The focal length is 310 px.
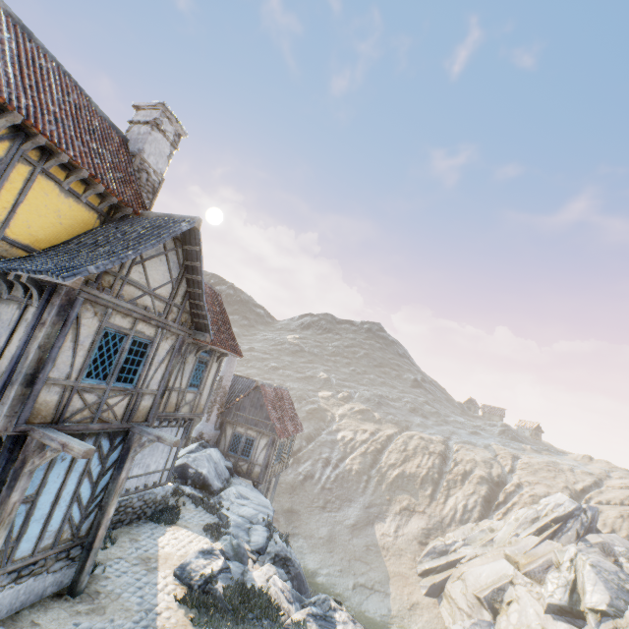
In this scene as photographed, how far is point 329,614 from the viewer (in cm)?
920

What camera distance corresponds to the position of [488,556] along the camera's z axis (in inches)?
1148

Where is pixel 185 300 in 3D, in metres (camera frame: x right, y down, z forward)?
(-4.08, -0.45, 9.92)

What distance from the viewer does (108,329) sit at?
25.1 ft

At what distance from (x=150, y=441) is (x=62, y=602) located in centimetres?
391

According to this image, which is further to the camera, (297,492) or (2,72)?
(297,492)

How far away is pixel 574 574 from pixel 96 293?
3418cm

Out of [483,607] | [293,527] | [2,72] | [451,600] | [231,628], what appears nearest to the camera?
[2,72]

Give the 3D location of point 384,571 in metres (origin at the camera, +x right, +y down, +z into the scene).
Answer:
(6.86, 25.08, 30.69)

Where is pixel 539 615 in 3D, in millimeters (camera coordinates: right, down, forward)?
(15843, 21251, 22188)

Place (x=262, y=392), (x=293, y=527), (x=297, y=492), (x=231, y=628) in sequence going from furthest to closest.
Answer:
(x=297, y=492) > (x=293, y=527) > (x=262, y=392) > (x=231, y=628)

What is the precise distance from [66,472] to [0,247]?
5331 millimetres

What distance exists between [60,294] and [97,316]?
0.94m

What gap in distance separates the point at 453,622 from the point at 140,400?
3183 cm

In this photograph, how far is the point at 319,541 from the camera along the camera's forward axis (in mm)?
33688

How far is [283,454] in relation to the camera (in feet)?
77.3

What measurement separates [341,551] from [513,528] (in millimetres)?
17766

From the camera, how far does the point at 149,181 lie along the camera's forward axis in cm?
1161

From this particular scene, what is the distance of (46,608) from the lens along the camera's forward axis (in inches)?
285

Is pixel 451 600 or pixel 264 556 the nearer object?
pixel 264 556

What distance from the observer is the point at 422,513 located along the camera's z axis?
3931cm

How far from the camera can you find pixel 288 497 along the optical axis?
39188mm

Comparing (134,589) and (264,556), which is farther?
(264,556)
